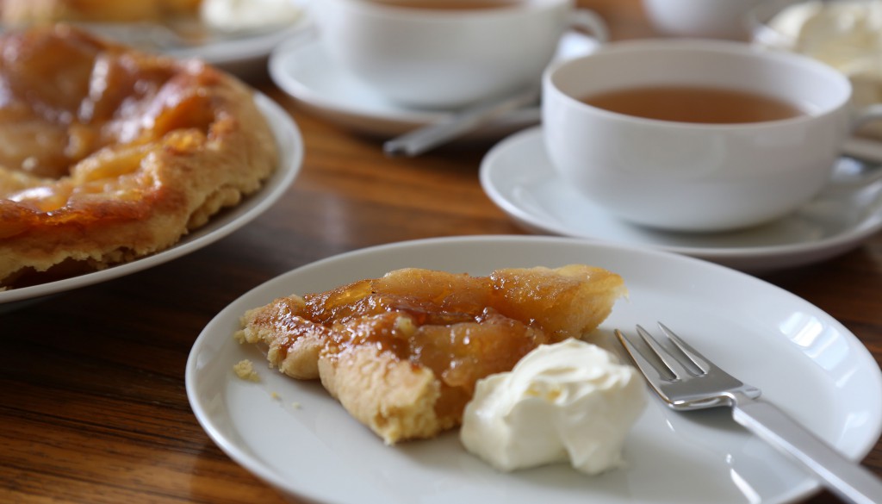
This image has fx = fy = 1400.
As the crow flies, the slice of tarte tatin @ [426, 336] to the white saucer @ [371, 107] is 271mm.
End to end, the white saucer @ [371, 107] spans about 148mm.
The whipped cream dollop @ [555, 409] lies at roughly 359mm from the camera.
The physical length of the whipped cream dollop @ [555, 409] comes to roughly 49mm.
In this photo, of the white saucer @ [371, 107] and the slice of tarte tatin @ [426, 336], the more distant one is the white saucer.
